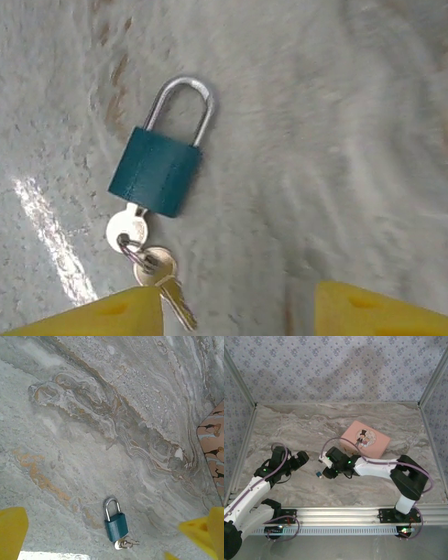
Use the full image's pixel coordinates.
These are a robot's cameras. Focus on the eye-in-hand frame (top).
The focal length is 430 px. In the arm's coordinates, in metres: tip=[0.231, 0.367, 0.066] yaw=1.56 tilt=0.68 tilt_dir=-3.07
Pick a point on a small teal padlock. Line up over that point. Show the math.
Small teal padlock: at (157, 170)
Where the gripper would land: (249, 282)
Error right in the image ≈ -0.029 m
Error up in the image ≈ 0.037 m
Image right, in the arm's axes = (cos(yaw), sin(yaw)) = (cos(1.56), sin(1.56)) = (0.011, 1.000)
Image up, in the arm's axes = (-sin(yaw), cos(yaw)) = (-1.000, 0.011)
Move = error right * image right + error up * image up = -0.029 * (0.011, 1.000) + 0.037 * (-1.000, 0.011) = (-0.037, -0.029) m
New position = tip + move = (0.231, 0.367) + (-0.037, -0.029) = (0.194, 0.338) m
Distance to move = sqrt((-0.037)^2 + (-0.029)^2) = 0.047 m
Lined up to begin with (within 0.02 m)? 0.047 >= 0.02, so no
